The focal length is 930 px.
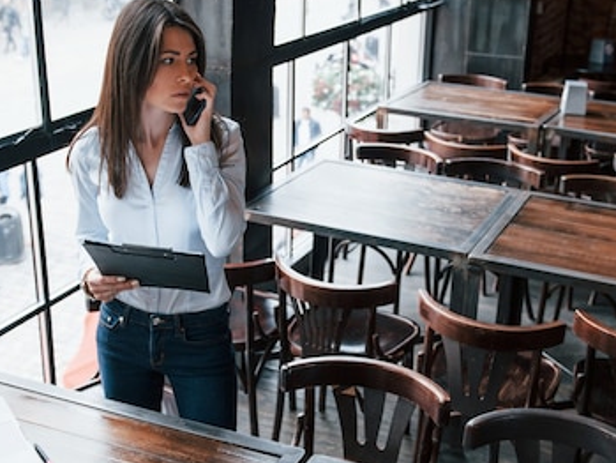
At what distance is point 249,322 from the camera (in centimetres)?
344

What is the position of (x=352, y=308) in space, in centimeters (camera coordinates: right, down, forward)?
(15, 26, 316)

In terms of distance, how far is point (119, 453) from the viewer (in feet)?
7.04

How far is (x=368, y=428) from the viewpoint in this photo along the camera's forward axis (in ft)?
8.29

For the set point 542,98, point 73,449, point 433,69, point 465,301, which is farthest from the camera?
point 433,69

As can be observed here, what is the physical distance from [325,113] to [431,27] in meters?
1.98

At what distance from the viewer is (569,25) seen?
8.17 metres

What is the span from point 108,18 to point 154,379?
4.98 ft

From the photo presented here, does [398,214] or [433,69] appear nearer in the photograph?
[398,214]

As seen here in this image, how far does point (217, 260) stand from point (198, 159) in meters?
0.29

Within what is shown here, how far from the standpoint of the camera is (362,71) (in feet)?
19.2

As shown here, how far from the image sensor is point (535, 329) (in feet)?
9.48

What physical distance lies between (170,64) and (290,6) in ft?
8.15

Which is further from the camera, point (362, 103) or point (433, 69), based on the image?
point (433, 69)

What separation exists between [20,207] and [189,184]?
0.94 meters

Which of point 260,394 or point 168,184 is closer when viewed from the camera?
point 168,184

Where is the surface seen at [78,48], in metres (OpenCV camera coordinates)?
(-0.80, -0.64, 3.26)

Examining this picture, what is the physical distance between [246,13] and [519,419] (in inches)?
91.3

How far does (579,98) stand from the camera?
17.6 feet

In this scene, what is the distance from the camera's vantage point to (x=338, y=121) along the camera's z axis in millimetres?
5673

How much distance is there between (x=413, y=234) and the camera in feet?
12.0

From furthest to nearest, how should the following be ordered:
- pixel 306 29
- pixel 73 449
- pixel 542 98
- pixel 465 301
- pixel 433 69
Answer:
1. pixel 433 69
2. pixel 542 98
3. pixel 306 29
4. pixel 465 301
5. pixel 73 449

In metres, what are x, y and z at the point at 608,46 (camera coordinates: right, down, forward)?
(2.47, -1.52, 7.54)
